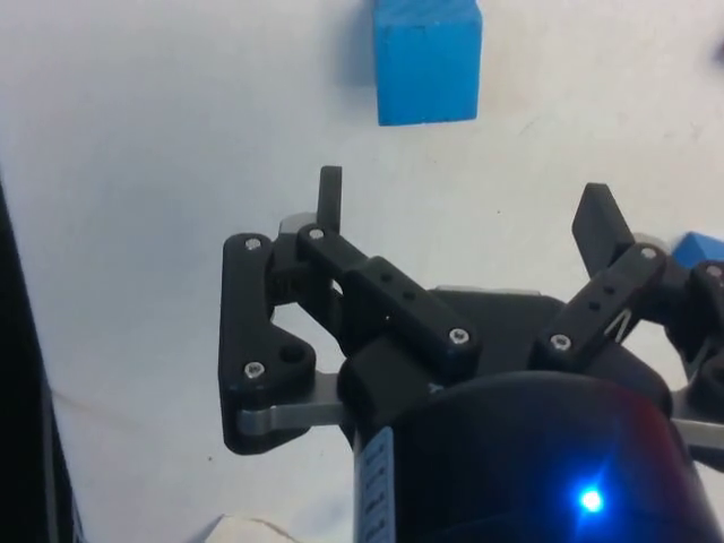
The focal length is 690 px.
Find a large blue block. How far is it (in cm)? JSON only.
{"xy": [428, 40], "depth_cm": 32.3}
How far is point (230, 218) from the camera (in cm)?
45.5
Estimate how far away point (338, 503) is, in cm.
66.6
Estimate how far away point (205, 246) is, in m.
0.47
